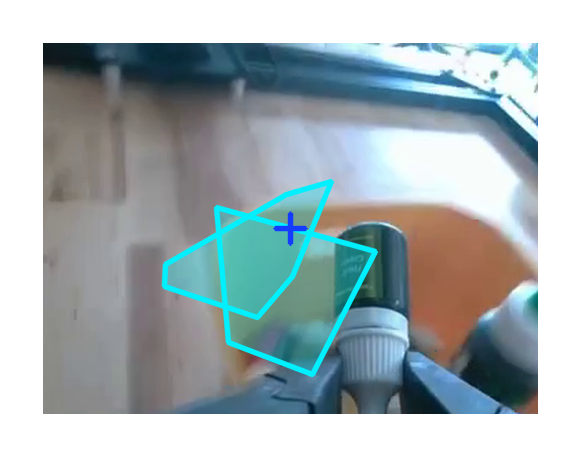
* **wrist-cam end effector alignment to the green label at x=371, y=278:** left: 1 mm, then up: 20 mm
